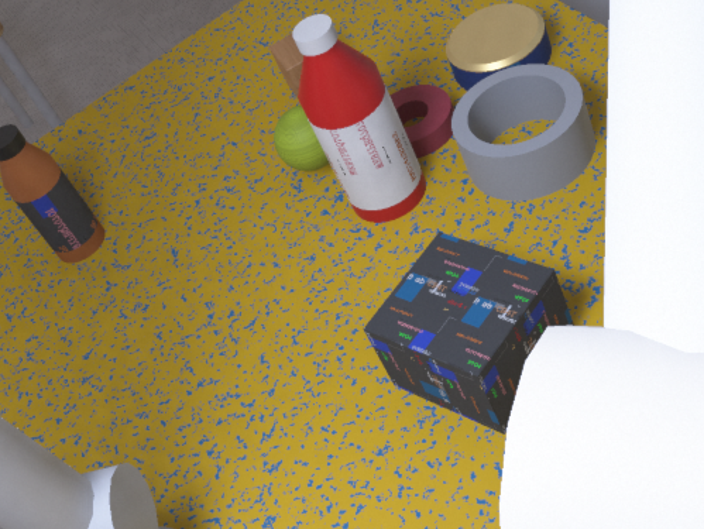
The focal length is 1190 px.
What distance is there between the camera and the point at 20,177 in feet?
3.221

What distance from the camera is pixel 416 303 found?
0.789 meters

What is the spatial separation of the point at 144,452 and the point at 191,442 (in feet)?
0.125

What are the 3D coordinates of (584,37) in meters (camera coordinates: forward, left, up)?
(1.012, -0.197, 0.192)

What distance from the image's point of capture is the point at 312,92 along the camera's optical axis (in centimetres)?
86.7

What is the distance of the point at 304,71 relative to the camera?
0.868m

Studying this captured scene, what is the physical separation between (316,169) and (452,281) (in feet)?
0.832

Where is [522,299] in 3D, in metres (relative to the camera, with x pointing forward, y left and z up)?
(0.761, -0.108, -0.022)

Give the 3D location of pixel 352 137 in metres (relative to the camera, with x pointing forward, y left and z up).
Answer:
(0.883, 0.000, 0.094)

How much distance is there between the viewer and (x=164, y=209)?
1058 millimetres

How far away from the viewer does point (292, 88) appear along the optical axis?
1.084m

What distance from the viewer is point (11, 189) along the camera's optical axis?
0.990m

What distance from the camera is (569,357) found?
0.339 m

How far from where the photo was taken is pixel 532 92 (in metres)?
0.944
